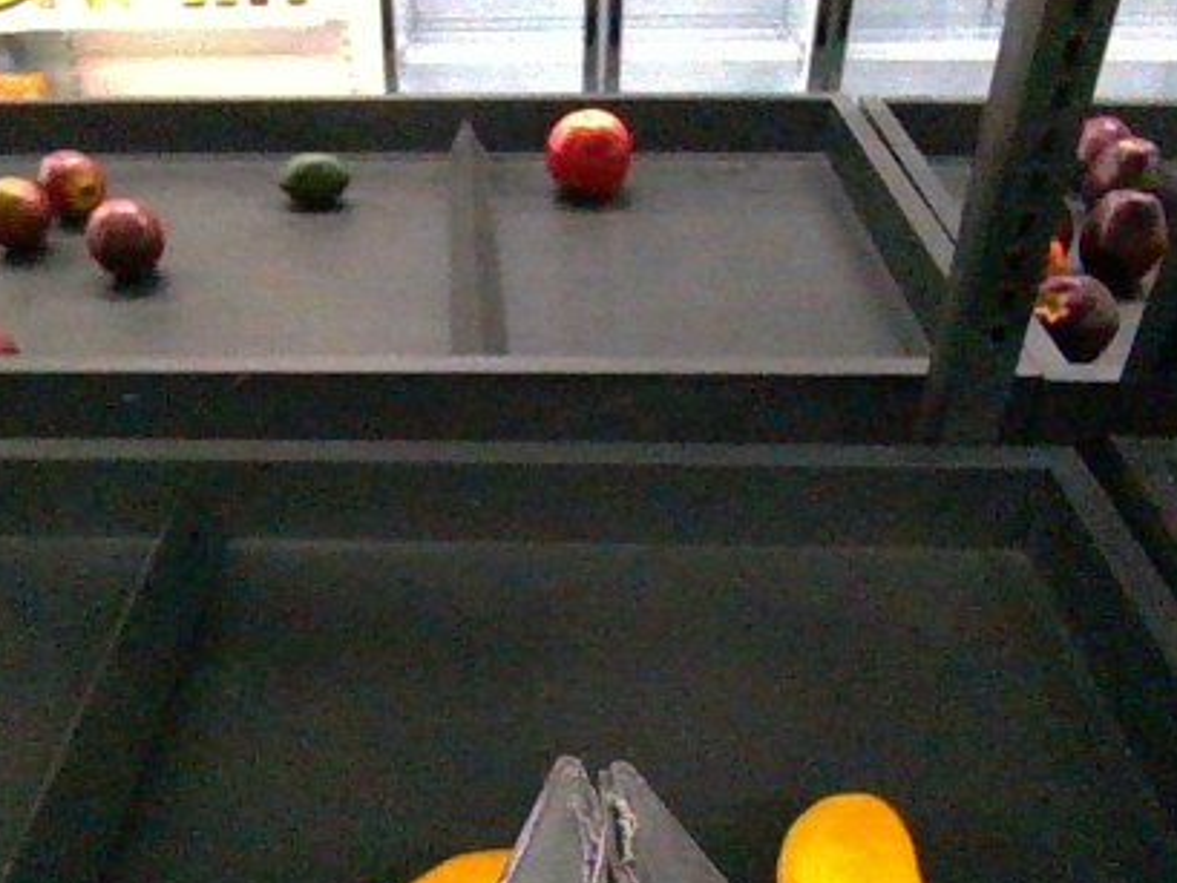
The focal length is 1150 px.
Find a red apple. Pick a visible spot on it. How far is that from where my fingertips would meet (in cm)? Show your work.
Where the fingertips would meet: pixel (589, 802), depth ≈ 10.0 cm
Red apple: pixel (125, 231), depth ≈ 122.8 cm
Forward = object depth - fingertip depth = 122.8 - 10.0 = 112.8 cm
Right of the fingertips ≈ -41.0 cm
Down from the fingertips ≈ -36.0 cm
Total distance = √(forward² + right² + down²) = √(112.8² + (-41.0)² + (-36.0)²) = 125.3 cm
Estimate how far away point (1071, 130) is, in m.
0.672
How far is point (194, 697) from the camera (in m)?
0.696
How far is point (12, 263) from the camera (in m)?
1.297
